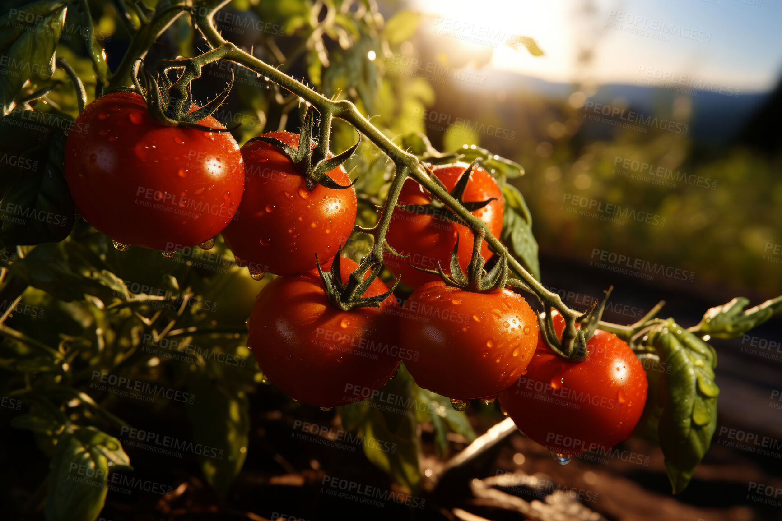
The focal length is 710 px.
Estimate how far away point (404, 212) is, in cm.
30.7
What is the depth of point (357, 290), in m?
0.275
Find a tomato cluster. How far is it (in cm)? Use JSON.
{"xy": [303, 299], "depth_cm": 27.6}
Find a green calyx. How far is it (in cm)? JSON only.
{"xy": [313, 156], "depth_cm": 26.9}
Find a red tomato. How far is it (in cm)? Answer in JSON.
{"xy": [151, 175], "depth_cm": 23.8}
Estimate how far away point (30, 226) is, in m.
0.238
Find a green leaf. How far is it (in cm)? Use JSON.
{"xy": [684, 400], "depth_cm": 30.2}
